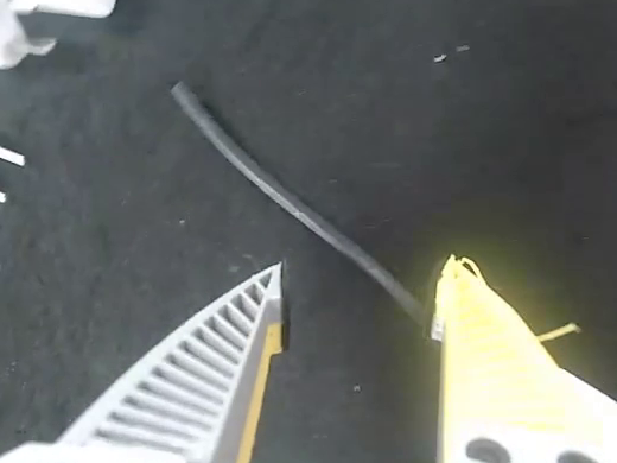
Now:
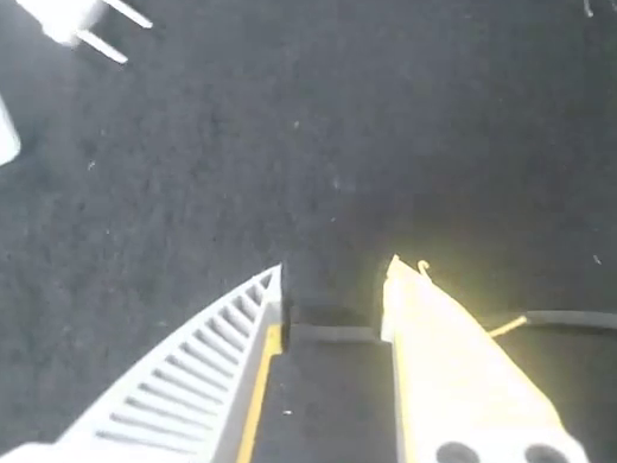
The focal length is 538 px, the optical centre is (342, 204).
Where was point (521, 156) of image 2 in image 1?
[397, 212]
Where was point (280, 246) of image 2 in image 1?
hidden
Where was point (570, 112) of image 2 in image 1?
[433, 162]
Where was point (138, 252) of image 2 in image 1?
[45, 387]
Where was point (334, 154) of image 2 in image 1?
[220, 250]
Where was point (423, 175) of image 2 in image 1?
[308, 250]
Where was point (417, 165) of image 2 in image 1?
[301, 243]
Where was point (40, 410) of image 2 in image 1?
out of view
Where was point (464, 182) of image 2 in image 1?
[349, 248]
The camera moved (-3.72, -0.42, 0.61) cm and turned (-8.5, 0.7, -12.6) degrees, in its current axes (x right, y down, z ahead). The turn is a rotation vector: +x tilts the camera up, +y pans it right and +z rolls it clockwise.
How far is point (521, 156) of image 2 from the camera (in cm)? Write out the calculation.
Same point in image 1: (397, 212)
Lens distortion: small
Corrected for the turn = (397, 212) rotated by (8.5, -0.7, 12.6) degrees = (396, 144)
Parallax in x = 396 - 521 = -125 px
Pixels from centre = 396 - 342 = 54 px
Depth = (focal length * move right - pixels from centre * move ahead) / parallax = (538 * (-3.72) - 54 * 0.61) / (-125) = (-2001.36 - 32.94) / (-125) = -2034.3 / (-125) = 16.3 cm
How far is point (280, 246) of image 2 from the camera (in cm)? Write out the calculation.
Same point in image 1: hidden, so can't triangulate
Depth ≈ 16.1 cm
